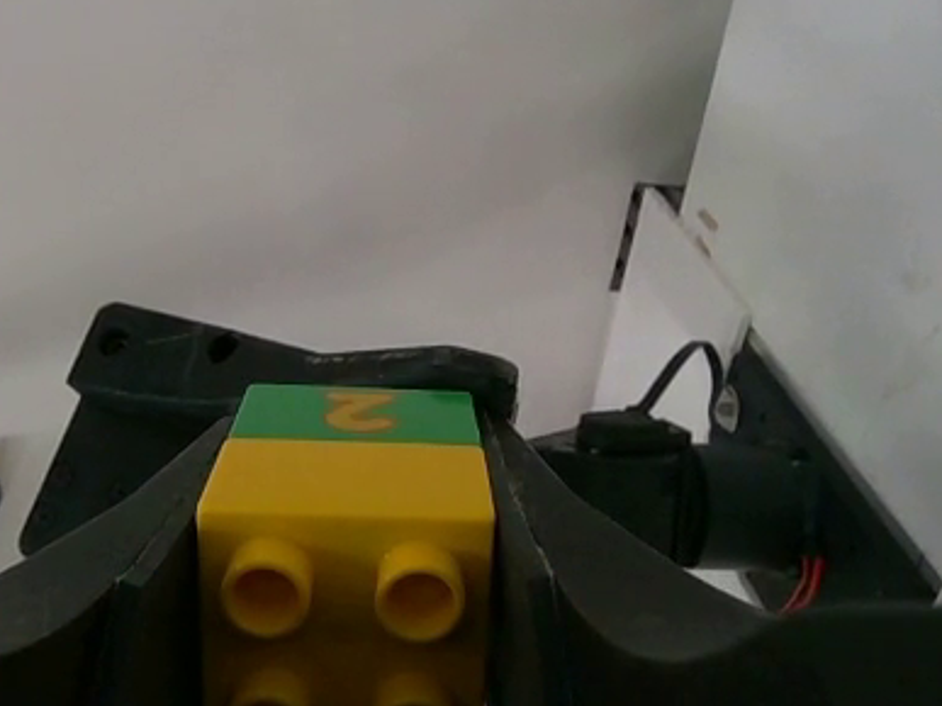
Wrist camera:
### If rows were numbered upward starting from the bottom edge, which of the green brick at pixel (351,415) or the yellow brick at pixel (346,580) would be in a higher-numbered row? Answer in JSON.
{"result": "the green brick"}

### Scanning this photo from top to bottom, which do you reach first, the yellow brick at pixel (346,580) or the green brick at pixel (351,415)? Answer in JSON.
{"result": "the green brick"}

